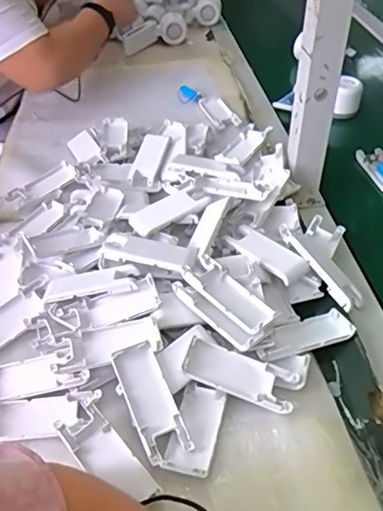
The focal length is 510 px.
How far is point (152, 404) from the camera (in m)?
0.446
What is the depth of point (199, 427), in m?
0.436
